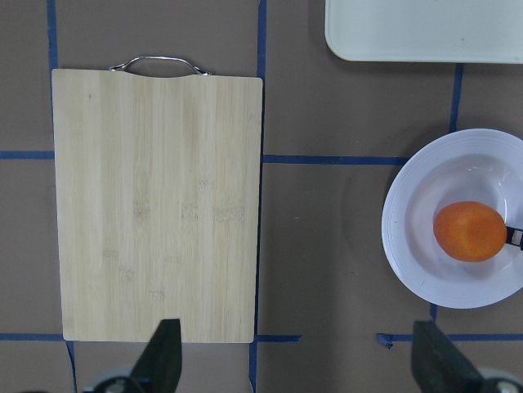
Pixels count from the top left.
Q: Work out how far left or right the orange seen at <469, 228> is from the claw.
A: 22.4 cm right
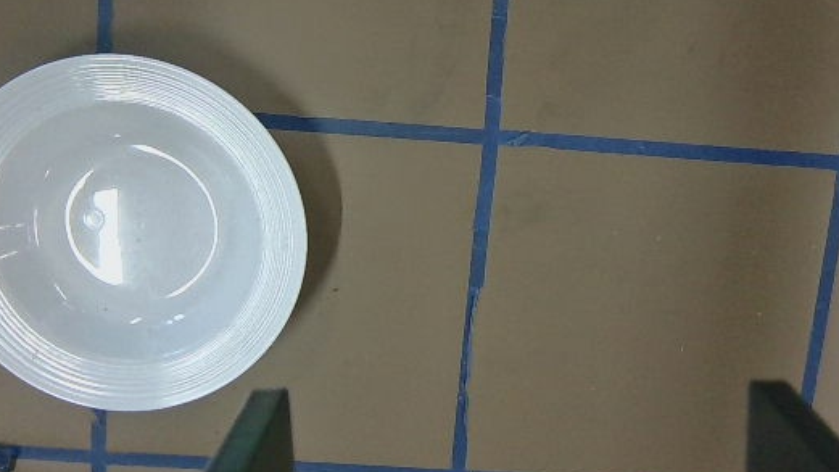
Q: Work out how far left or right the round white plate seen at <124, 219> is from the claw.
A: 22.8 cm left
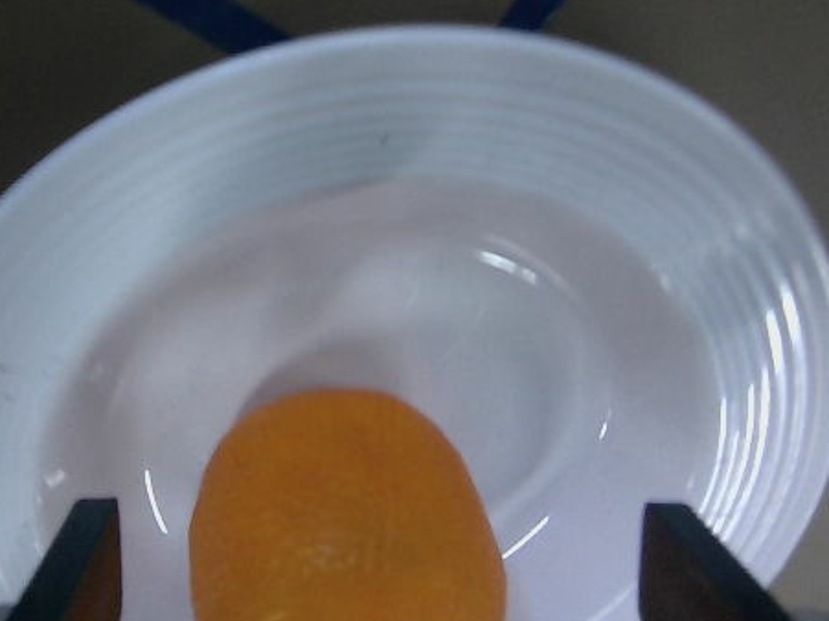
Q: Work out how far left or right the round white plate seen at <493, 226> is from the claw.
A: 3.3 cm right
